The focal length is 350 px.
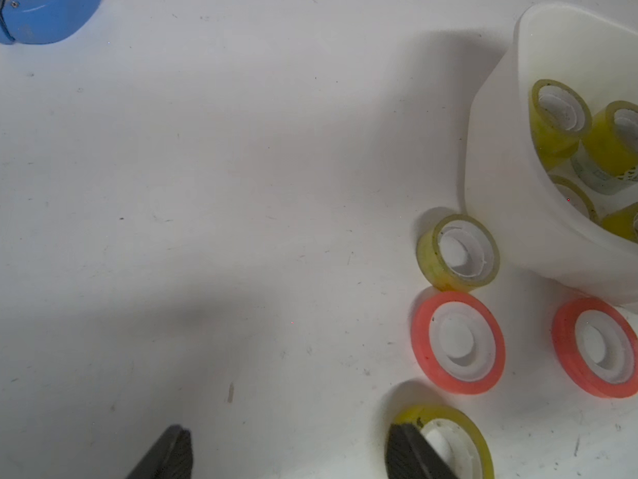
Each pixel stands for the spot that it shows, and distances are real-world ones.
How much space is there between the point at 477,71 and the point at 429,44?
44 millimetres

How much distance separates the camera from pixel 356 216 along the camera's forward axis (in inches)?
8.49

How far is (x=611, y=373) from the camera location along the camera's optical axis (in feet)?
0.711

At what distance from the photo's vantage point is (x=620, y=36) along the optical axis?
24.4cm

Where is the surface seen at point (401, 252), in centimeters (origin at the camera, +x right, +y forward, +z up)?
(4.9, 21.5, -0.7)

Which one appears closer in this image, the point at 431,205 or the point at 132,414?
the point at 132,414

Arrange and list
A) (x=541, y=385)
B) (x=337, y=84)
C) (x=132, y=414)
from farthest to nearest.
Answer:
(x=337, y=84) > (x=541, y=385) > (x=132, y=414)

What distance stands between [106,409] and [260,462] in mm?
72

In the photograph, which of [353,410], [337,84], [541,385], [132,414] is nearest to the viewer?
[132,414]

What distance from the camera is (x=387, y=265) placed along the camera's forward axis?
20.9 cm

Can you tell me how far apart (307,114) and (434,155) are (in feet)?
0.305

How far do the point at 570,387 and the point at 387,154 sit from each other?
0.554 ft

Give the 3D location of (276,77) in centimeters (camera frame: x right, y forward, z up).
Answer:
(-3.1, 24.1, 10.6)

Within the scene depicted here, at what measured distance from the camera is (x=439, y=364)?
186 millimetres

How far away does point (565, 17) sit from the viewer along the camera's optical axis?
0.778 ft

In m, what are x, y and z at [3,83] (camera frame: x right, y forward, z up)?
(-0.184, 0.187, 0.085)

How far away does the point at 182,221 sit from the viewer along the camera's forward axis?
0.186 meters

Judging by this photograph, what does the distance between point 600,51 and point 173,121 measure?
0.946ft

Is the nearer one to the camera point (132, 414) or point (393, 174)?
point (132, 414)

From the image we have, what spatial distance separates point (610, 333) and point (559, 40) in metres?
0.182

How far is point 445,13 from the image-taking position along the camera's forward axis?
318 mm

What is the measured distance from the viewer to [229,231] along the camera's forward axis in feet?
0.626
